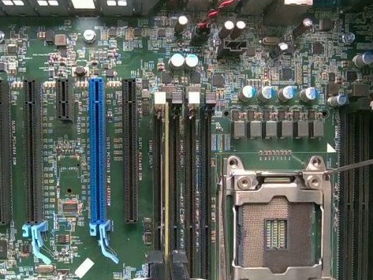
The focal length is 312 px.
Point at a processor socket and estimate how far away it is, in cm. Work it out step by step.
Position in the image: (274, 231)
Edge pixels: (219, 231), (330, 232)
Size in the image = √((330 − 219)² + (232 − 231)²) = 111 px
Physical size ≈ 7.5 cm
Depth = focal length × physical size / size in the image = 312 × 7.5 / 111 = 21.1 cm
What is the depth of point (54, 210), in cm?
20.2
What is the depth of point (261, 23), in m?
0.203
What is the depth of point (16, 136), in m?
0.199
